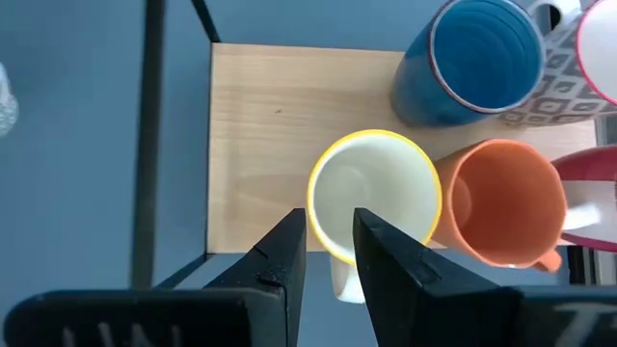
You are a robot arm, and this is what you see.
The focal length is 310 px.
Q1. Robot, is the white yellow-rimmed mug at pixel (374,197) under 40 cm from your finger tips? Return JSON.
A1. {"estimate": true}

